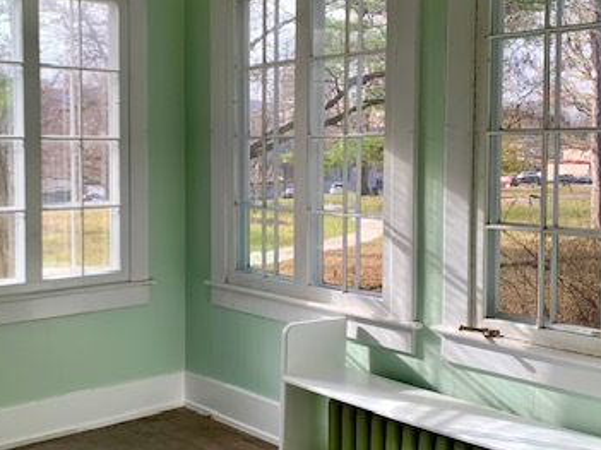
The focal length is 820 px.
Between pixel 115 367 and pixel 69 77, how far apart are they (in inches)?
70.4

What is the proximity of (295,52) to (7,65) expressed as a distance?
1595 millimetres

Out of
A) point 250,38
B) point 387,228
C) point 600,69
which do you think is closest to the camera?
point 600,69

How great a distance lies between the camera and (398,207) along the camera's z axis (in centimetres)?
405

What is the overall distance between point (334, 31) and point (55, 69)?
5.26ft

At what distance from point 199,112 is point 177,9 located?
0.68 metres

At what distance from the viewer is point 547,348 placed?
3505mm

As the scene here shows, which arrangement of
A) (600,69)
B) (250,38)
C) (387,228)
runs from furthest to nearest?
(250,38) > (387,228) > (600,69)

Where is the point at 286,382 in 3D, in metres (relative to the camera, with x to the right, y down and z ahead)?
(-0.07, 0.75, 3.99)

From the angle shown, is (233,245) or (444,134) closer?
(444,134)

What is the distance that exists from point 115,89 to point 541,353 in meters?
2.87

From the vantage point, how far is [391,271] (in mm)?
4095

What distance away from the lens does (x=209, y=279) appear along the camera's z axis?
515 centimetres

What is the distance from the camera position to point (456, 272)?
3823mm

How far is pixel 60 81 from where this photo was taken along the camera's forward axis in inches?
183

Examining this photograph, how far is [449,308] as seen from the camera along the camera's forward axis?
3.86m

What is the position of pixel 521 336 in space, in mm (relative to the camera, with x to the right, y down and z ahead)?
(920, 466, 3610)

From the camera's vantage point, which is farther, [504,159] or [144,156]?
[144,156]

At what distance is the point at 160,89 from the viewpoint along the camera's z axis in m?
5.13

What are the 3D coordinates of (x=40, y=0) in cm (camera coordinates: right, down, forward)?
(-147, -128, 452)

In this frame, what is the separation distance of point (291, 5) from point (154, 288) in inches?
76.8

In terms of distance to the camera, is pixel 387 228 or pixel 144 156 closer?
pixel 387 228

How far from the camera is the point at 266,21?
475 centimetres
